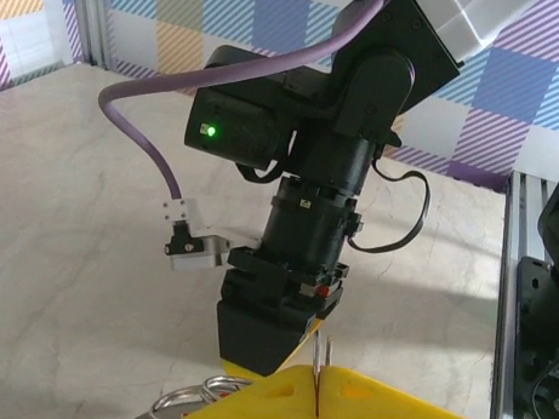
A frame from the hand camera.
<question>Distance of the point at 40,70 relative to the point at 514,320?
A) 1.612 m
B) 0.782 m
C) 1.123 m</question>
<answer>B</answer>
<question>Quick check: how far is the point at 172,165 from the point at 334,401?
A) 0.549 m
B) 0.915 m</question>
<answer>A</answer>
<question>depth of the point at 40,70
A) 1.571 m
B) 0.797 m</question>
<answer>B</answer>
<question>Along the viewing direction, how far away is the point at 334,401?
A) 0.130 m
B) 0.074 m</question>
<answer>B</answer>
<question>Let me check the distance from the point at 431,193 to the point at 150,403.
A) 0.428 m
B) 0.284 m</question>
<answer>A</answer>
